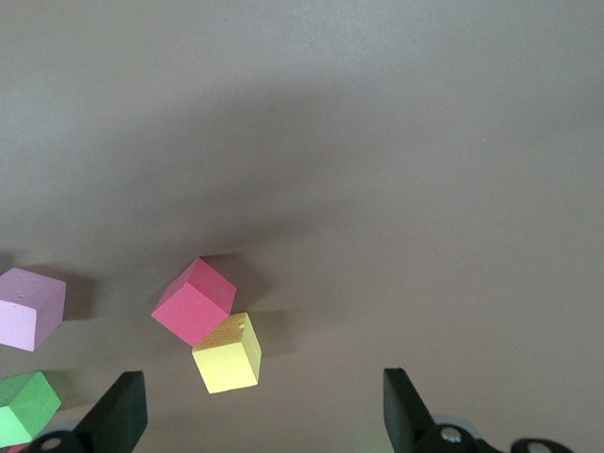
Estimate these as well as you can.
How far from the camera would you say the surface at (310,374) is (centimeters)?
52.7 cm

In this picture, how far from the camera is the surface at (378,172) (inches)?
16.8 in

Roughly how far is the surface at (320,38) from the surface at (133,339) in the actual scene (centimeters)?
41.6 cm

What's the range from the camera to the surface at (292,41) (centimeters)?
37.8 cm

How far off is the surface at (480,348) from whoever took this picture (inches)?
20.1 in

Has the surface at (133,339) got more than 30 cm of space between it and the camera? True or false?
True

